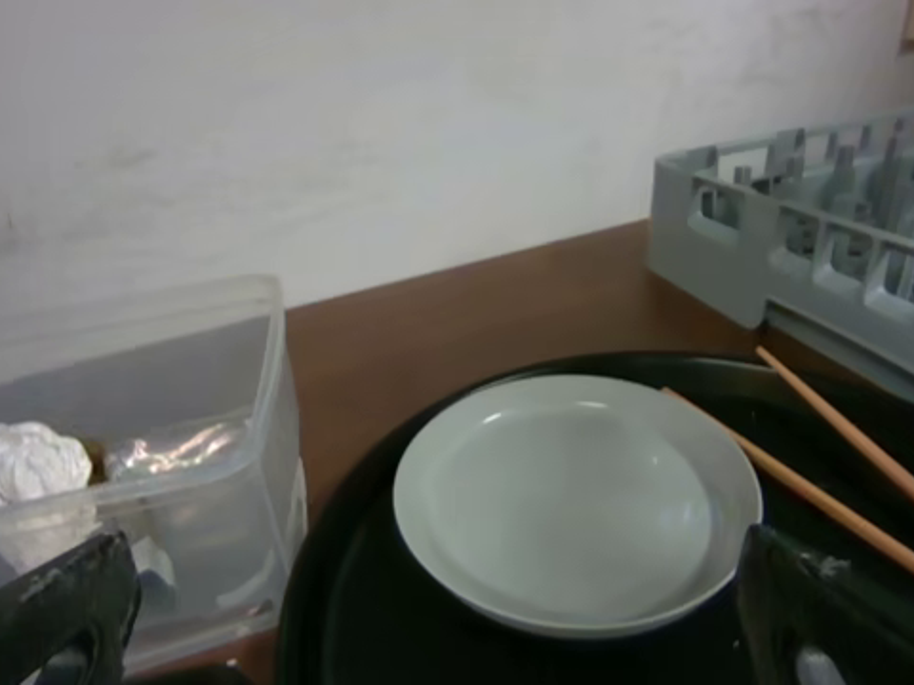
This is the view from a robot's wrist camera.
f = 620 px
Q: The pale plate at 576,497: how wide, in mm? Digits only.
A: 183
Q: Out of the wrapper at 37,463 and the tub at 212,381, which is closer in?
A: wrapper
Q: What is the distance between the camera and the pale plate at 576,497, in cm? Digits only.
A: 34.4
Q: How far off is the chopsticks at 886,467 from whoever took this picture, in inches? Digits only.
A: 12.3
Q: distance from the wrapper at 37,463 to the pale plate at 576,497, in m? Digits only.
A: 0.310
